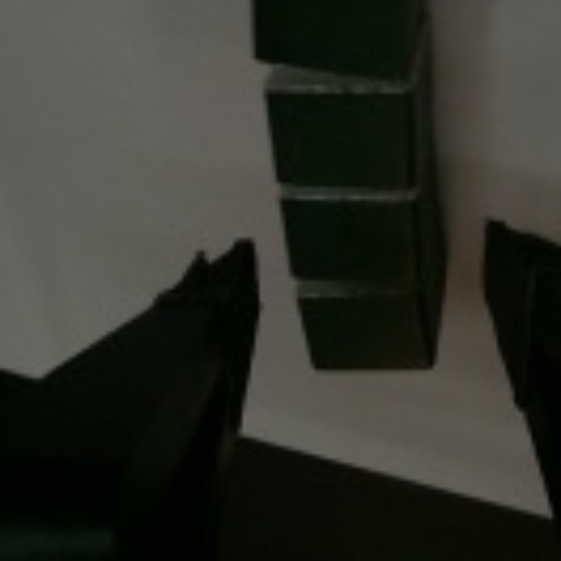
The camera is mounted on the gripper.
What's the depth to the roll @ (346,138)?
~0.132 meters
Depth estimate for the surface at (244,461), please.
~0.255 meters
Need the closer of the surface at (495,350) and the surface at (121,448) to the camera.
The surface at (121,448)
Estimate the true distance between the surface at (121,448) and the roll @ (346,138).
~0.071 meters
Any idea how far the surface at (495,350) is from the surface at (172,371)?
~0.120 meters
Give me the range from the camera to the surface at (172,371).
~0.094 meters
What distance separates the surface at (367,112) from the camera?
~0.128 meters
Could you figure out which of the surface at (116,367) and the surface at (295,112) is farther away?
The surface at (295,112)
